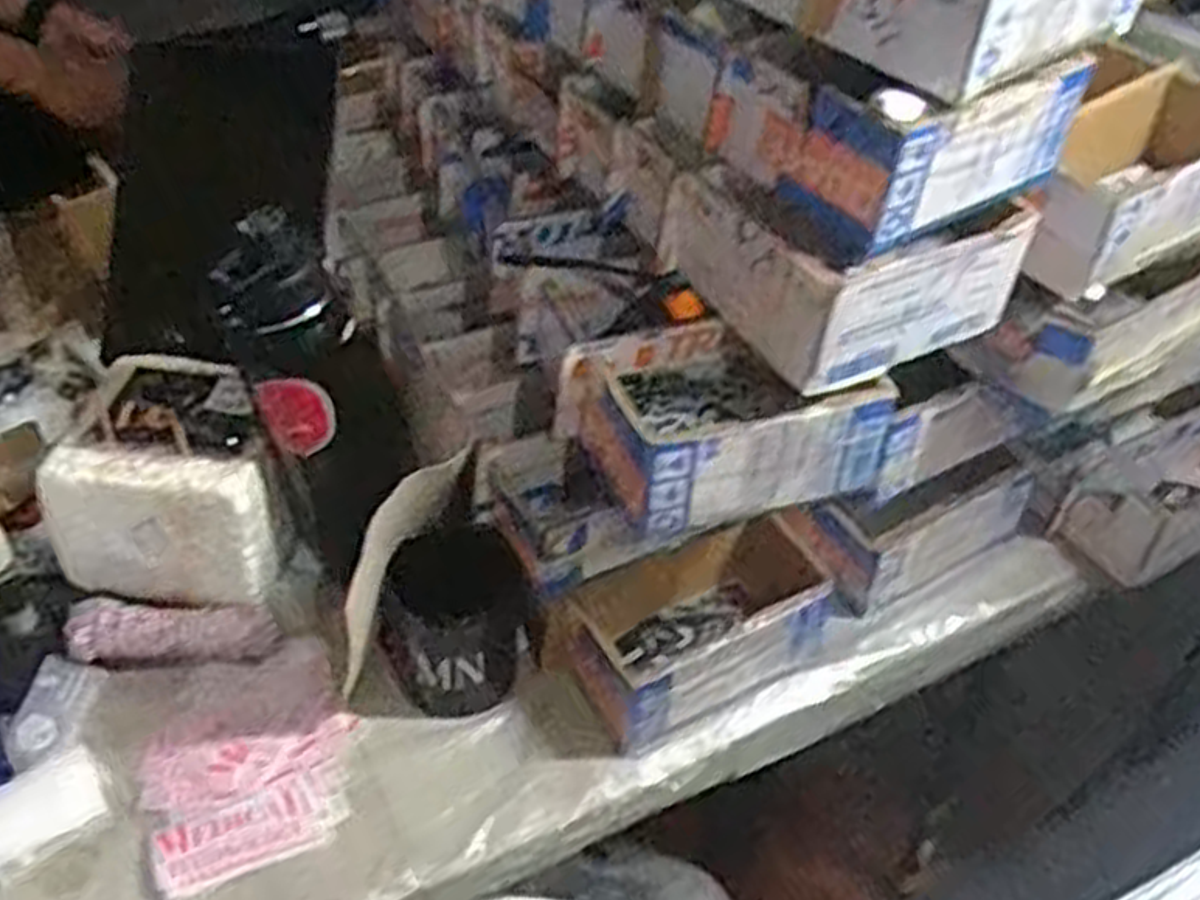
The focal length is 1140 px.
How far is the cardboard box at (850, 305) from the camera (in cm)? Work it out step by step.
Edge pixels: (661, 241), (1018, 279)
True size ≈ 21.0 cm
Apparent size = √((1018 - 661)² + (279 - 241)²) = 359 px
Distance = focal length × true size / apparent size = 1140 × 21.0 / 359 = 66.7 cm
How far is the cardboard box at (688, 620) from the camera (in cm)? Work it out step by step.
Edge pixels: (578, 686), (815, 561)
True size ≈ 17.3 cm
Apparent size = √((815 - 578)² + (686 - 561)²) = 268 px
Distance = focal length × true size / apparent size = 1140 × 17.3 / 268 = 73.6 cm
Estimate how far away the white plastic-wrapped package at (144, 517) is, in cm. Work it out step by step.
Edge pixels: (41, 515), (278, 530)
True size ≈ 16.0 cm
Apparent size = √((278 - 41)² + (530 - 515)²) = 237 px
Distance = focal length × true size / apparent size = 1140 × 16.0 / 237 = 77.0 cm
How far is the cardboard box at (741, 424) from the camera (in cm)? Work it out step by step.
Edge pixels: (586, 455), (889, 379)
True size ≈ 18.1 cm
Apparent size = √((889 - 586)² + (455 - 379)²) = 312 px
Distance = focal length × true size / apparent size = 1140 × 18.1 / 312 = 66.1 cm
